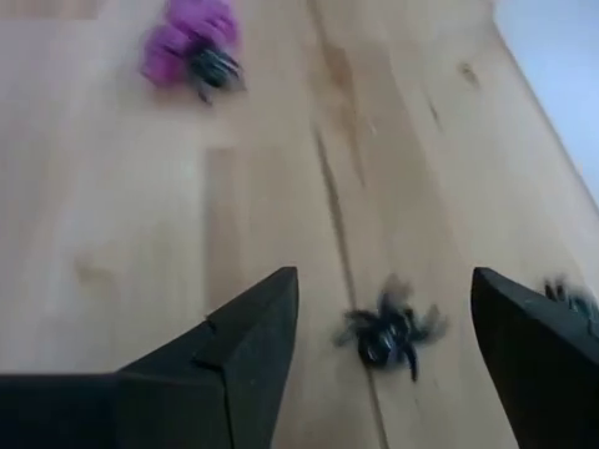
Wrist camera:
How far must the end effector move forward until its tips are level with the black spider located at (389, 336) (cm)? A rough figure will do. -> 1 cm
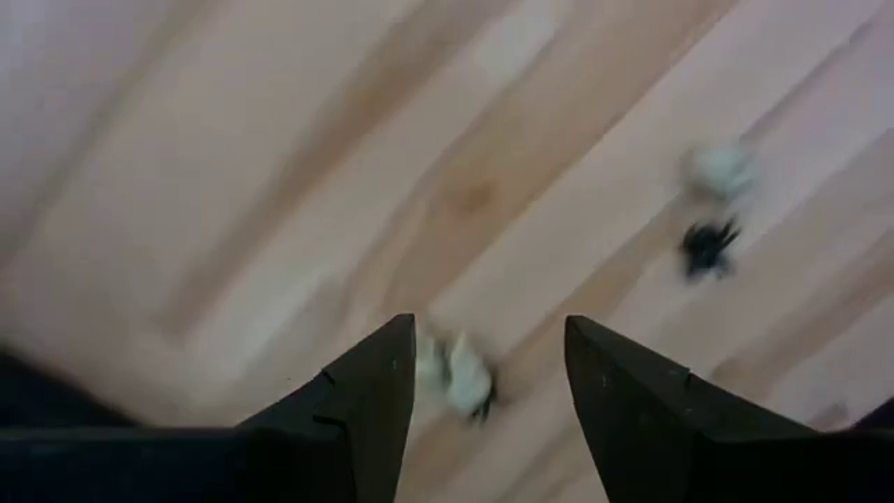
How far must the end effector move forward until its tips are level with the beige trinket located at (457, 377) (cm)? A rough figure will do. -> 8 cm
